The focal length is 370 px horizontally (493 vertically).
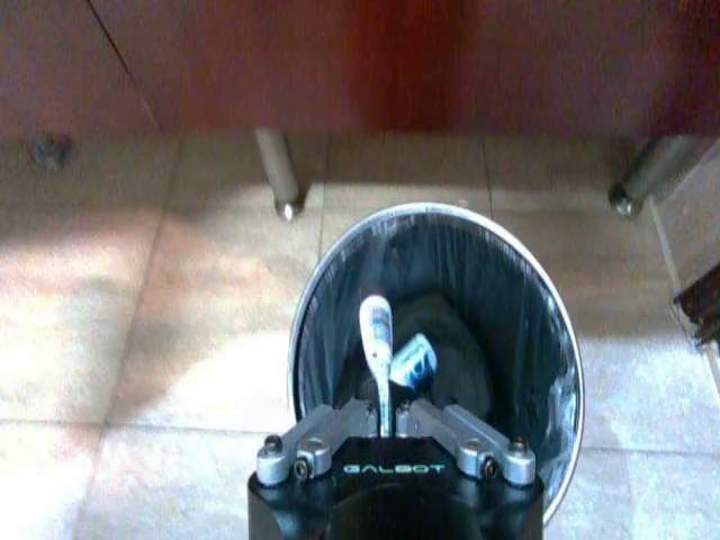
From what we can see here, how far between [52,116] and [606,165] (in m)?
0.904

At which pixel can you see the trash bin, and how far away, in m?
[336,270], 0.343 m

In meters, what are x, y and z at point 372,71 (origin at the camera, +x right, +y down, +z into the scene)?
(0.012, -0.180, 0.426)

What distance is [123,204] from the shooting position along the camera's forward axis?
0.706m

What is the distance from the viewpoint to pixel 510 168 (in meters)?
0.700

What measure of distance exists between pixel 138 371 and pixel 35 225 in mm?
343

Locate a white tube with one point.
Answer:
(376, 348)

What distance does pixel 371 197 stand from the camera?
69.0 centimetres

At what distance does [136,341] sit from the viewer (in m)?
0.606

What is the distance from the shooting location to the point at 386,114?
46.7cm

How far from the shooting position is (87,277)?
652 mm

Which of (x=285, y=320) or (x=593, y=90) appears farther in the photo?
(x=285, y=320)

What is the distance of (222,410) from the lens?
56.2 cm

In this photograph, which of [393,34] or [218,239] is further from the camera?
[218,239]

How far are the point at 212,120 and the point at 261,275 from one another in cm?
21.9

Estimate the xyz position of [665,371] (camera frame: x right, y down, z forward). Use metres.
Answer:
(0.457, 0.106, 0.551)

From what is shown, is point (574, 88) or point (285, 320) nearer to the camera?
point (574, 88)

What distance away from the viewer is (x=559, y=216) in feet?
2.157

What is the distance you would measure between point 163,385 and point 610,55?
2.259 feet
